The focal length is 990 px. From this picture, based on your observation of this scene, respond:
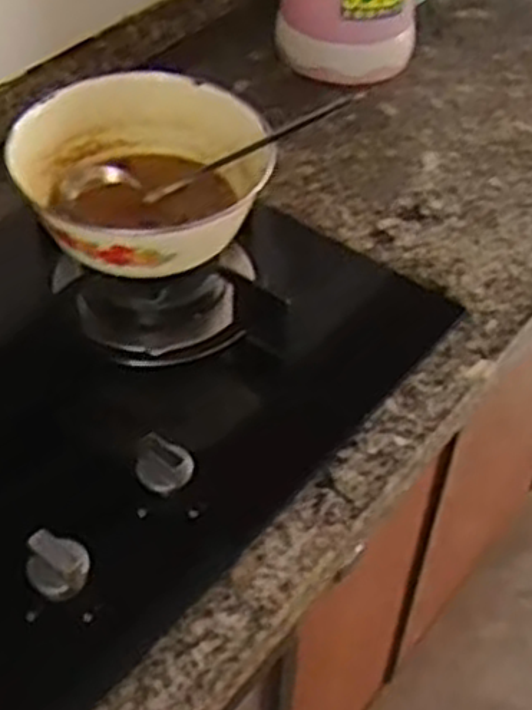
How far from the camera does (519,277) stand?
3.012 feet

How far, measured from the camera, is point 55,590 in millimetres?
649

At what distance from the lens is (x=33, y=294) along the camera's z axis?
92.2 centimetres

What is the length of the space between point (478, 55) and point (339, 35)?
0.739ft

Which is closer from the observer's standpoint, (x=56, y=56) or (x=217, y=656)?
(x=217, y=656)

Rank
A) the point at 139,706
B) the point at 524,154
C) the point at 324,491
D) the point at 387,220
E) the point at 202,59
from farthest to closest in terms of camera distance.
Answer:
1. the point at 202,59
2. the point at 524,154
3. the point at 387,220
4. the point at 324,491
5. the point at 139,706

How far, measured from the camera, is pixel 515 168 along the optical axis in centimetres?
104.6

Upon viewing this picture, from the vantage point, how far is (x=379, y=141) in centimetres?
107.6

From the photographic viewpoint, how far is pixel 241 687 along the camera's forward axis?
653 mm

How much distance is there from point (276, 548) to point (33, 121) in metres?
0.380

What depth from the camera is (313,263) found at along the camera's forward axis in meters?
1.378

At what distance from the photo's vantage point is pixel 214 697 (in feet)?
2.061

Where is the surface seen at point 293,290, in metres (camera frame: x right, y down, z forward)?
(0.039, -0.092, 1.415)

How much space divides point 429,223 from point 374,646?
0.568 metres

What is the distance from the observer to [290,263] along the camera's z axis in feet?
4.575

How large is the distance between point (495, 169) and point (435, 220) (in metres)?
0.121

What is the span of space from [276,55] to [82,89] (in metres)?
0.428

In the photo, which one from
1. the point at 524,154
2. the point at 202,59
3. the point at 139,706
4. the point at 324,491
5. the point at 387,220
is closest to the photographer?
the point at 139,706

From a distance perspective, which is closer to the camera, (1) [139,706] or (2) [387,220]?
(1) [139,706]

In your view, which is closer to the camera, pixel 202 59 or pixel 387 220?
pixel 387 220

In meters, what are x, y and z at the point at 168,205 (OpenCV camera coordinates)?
(-0.082, -0.125, 0.832)

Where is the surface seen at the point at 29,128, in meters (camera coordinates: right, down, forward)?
(-0.185, -0.177, 0.774)

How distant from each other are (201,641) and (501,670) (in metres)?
0.960
